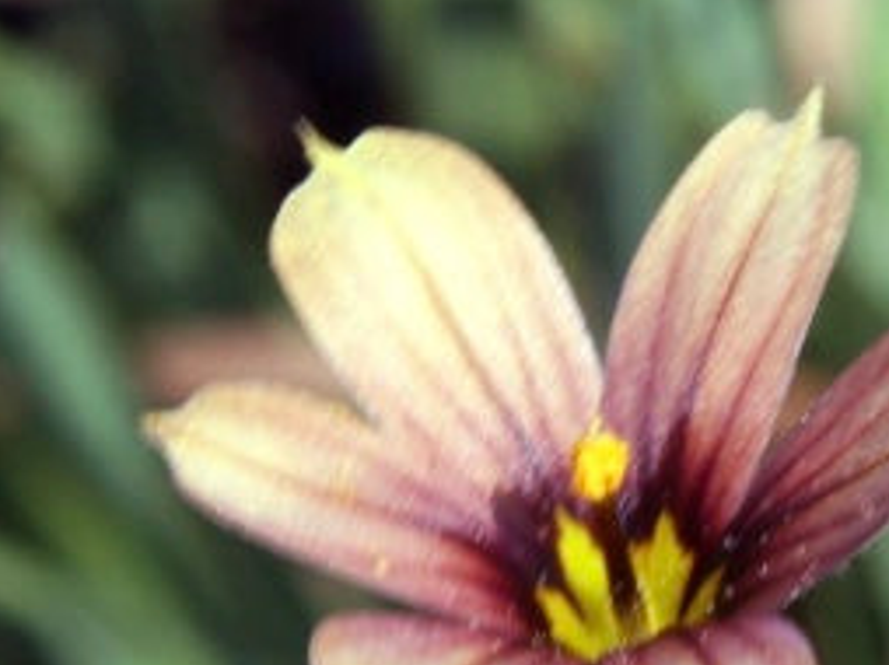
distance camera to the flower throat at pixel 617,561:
17 cm
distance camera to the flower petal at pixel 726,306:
16 cm
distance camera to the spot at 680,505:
17 cm
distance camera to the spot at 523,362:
17 cm
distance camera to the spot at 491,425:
17 cm
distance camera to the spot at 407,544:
16 cm
